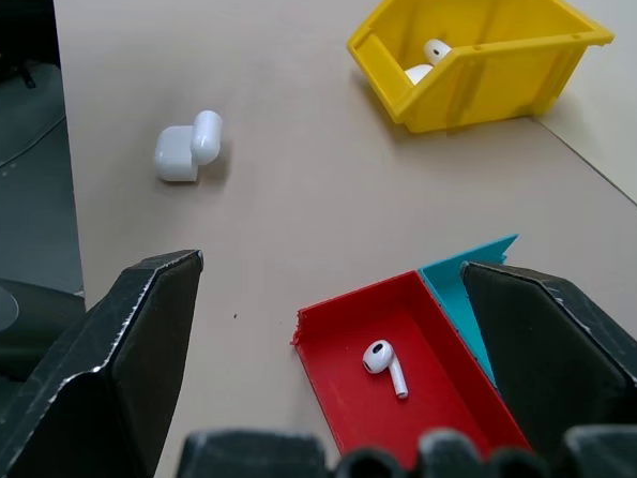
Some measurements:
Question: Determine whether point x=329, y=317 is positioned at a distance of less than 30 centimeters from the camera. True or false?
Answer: True.

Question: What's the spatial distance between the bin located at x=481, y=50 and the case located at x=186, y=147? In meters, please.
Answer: Around 0.218 meters.

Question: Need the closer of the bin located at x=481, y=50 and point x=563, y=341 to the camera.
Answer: Point x=563, y=341.

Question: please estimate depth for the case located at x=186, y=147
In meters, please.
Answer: Around 0.293 meters.

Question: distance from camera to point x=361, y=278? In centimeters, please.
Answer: Around 26.0 centimeters.

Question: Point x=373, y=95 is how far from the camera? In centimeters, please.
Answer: Around 38.4 centimeters.

